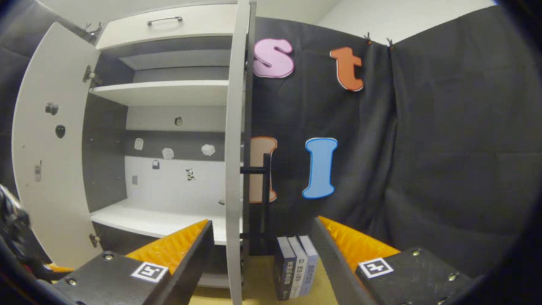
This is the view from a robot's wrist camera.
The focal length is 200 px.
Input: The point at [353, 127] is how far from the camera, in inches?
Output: approximately 32.1in
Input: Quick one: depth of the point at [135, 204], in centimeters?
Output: approximately 60.5cm
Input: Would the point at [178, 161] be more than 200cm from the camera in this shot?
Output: no
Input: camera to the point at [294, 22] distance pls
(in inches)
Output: approximately 29.9in
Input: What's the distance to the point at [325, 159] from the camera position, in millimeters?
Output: approximately 813mm
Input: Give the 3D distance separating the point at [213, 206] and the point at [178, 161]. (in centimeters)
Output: approximately 24.3cm
